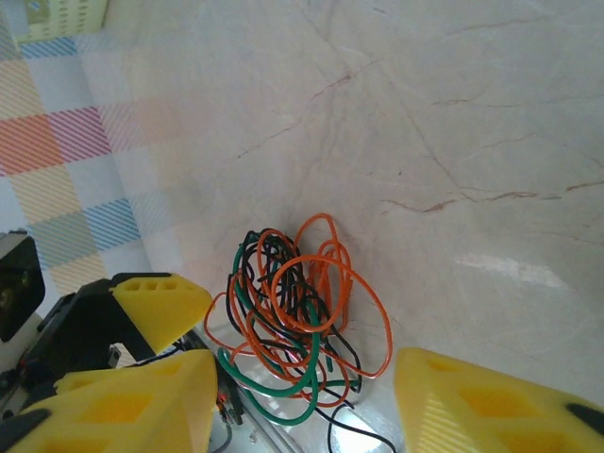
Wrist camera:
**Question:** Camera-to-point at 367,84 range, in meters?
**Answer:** 0.121 meters

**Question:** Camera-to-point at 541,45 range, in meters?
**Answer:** 0.078 meters

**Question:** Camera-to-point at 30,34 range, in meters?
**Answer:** 0.346 meters

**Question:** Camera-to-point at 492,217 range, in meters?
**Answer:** 0.100 meters

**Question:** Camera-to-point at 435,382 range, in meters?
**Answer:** 0.070 meters

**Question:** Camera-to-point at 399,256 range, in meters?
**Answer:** 0.135 meters

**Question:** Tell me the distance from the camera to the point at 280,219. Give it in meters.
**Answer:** 0.203 meters

